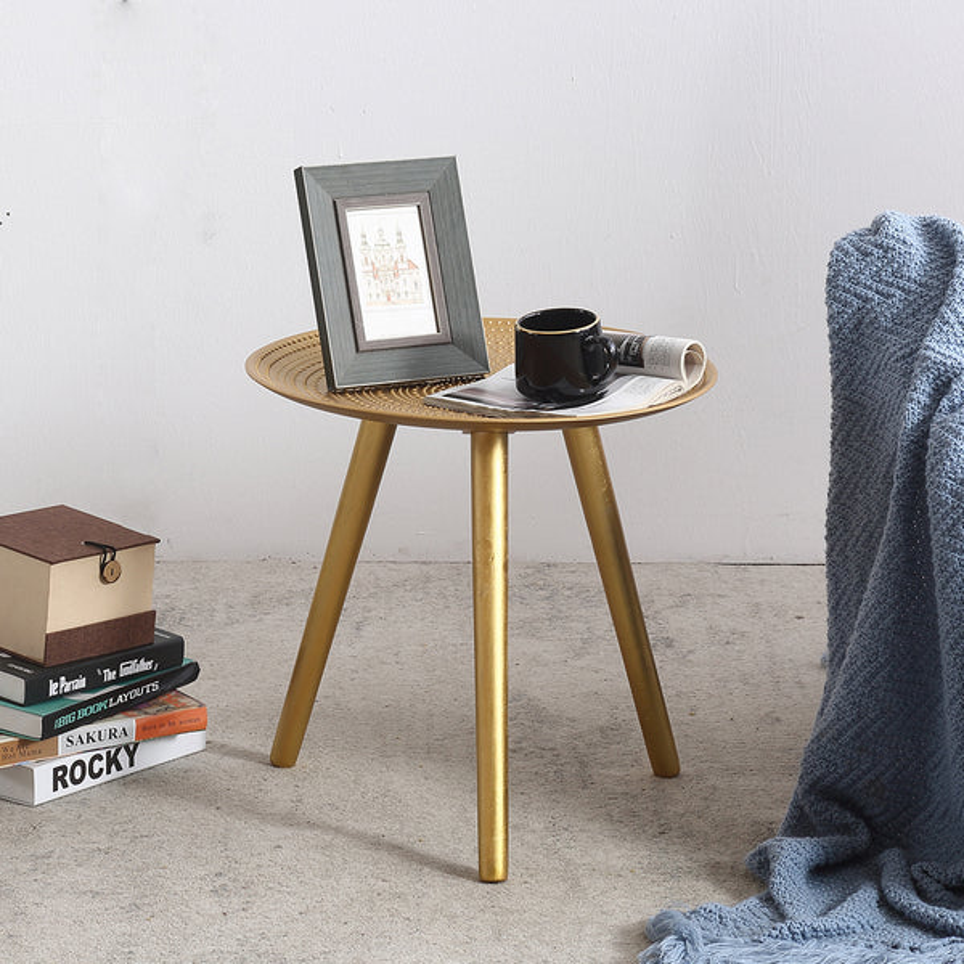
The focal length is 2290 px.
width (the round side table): 0.46 m
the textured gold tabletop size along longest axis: 0.42 m
